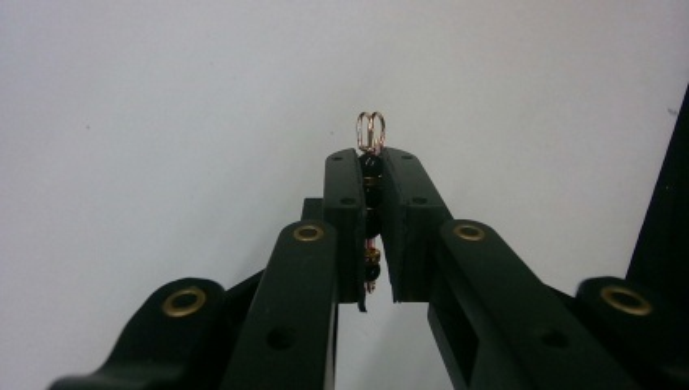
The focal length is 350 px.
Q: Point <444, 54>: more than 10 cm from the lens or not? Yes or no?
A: yes
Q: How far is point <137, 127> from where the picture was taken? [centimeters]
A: 20.2 cm
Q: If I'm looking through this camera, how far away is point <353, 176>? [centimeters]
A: 10.1 cm
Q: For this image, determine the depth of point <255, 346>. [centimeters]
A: 5.1 cm
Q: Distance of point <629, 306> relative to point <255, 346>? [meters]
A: 0.064 m
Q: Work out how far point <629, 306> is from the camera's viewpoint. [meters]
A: 0.062 m
